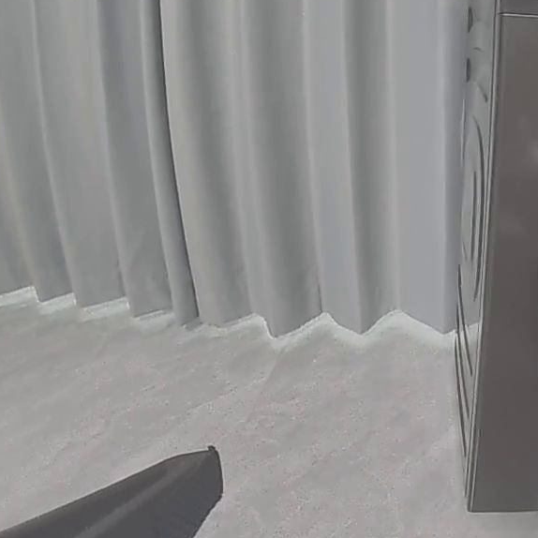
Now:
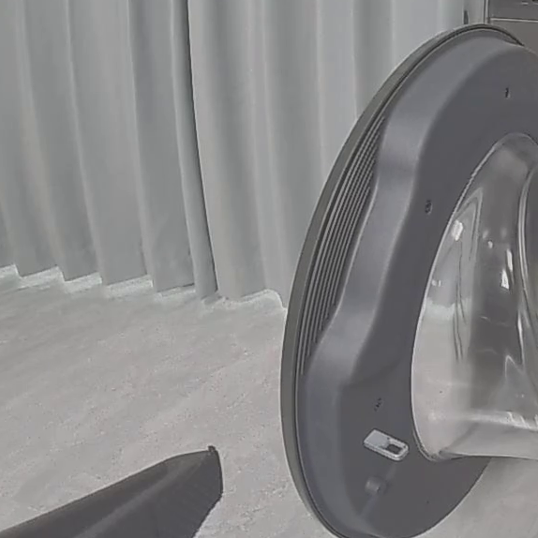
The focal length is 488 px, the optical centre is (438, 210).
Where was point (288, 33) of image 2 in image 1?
[271, 33]
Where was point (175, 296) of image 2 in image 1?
[154, 321]
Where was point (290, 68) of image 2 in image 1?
[274, 73]
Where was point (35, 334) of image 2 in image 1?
[7, 359]
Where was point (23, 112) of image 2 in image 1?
out of view
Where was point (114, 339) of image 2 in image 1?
[89, 368]
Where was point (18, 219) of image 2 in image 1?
out of view
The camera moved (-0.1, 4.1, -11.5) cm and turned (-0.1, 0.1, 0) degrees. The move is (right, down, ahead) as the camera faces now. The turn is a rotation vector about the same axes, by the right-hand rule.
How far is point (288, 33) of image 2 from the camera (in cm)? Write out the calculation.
Match in image 1: (271, 33)
Lens distortion: too large to triangulate
Estimated depth ≈ 107.1 cm
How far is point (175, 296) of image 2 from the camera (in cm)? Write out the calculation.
Match in image 1: (154, 321)
Lens distortion: too large to triangulate
Estimated depth ≈ 129.8 cm
